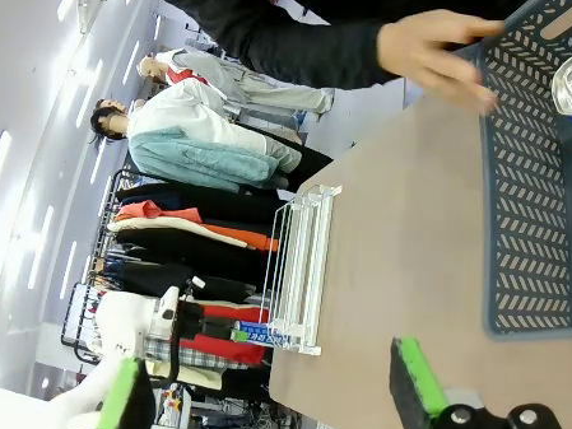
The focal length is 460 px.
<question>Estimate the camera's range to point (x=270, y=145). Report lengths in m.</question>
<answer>2.14 m, roughly.</answer>
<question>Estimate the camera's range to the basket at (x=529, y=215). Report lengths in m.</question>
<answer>0.41 m, roughly.</answer>
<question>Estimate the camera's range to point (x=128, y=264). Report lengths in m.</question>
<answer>1.80 m, roughly.</answer>
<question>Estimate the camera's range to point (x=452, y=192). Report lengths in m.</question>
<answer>0.66 m, roughly.</answer>
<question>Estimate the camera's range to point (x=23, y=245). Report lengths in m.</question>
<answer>3.71 m, roughly.</answer>
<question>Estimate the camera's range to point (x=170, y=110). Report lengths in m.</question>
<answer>1.94 m, roughly.</answer>
